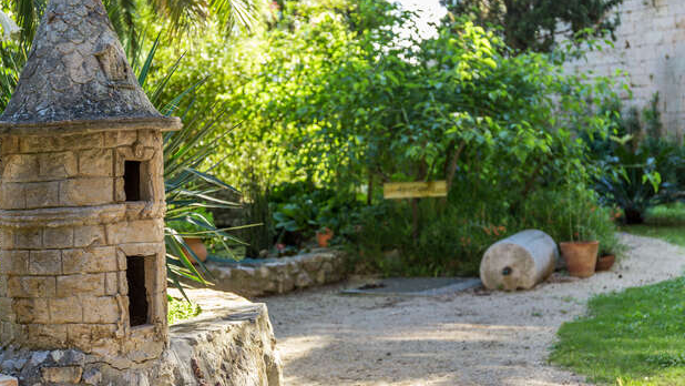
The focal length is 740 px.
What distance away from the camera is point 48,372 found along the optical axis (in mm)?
3263

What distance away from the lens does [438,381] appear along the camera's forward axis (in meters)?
4.82

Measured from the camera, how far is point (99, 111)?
3373 millimetres

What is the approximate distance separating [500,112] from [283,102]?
2856 millimetres

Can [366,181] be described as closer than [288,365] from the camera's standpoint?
No

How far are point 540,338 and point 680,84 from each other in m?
11.4

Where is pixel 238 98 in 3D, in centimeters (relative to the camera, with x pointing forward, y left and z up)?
(1103, 155, 142)

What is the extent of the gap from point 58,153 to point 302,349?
3.09 meters

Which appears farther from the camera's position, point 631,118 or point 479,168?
point 631,118

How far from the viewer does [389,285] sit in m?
8.65

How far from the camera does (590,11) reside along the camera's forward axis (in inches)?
564

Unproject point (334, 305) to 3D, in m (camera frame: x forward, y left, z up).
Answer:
(7.87, 0.09, -1.20)

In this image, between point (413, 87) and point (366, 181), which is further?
point (366, 181)

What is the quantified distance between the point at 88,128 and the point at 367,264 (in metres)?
6.53

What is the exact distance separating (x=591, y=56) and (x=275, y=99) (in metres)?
9.08

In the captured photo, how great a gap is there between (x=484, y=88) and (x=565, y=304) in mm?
3012

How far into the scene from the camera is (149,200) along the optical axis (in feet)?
11.7

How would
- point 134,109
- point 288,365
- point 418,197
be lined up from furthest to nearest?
point 418,197
point 288,365
point 134,109

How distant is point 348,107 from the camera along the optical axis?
901 cm

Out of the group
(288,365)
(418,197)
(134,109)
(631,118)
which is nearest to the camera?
(134,109)

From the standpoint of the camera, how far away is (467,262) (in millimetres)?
9090

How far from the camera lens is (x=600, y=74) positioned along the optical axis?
1597 cm

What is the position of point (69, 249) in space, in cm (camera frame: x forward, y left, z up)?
(331, 123, -25)
